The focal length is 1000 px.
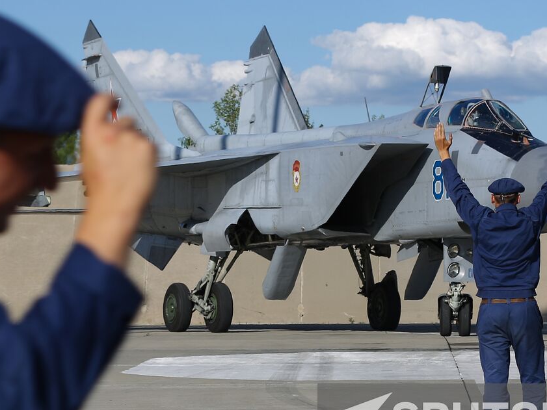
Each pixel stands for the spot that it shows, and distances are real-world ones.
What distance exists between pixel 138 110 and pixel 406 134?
8.19m

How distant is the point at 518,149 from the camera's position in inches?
577

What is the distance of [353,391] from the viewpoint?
9.26 metres

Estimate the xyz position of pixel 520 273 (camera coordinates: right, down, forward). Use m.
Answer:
(1.58, 0.44, 6.37)

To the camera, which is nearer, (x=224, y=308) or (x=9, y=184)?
(x=9, y=184)

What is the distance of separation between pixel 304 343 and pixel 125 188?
14655mm

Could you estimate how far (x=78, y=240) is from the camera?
1158 mm

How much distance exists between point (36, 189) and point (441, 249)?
54.3 feet

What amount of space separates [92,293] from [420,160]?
51.3 feet

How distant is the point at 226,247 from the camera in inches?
742

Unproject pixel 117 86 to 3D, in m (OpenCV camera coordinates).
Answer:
(-3.57, -2.72, 22.99)

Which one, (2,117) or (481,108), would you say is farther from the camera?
(481,108)

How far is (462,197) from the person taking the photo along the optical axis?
660 cm

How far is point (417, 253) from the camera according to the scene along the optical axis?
17.6 m

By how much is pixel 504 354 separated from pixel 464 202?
1026mm

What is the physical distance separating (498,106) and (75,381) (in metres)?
15.2

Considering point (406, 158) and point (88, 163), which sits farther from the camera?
point (406, 158)

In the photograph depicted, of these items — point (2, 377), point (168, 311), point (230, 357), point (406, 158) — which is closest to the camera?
point (2, 377)

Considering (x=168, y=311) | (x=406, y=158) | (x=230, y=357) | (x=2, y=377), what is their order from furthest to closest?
(x=168, y=311) → (x=406, y=158) → (x=230, y=357) → (x=2, y=377)

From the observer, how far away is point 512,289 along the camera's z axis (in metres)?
6.35

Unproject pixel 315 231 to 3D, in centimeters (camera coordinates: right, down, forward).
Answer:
(73, 47, 1760)

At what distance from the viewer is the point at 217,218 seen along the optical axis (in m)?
19.2

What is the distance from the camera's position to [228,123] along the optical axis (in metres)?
52.0
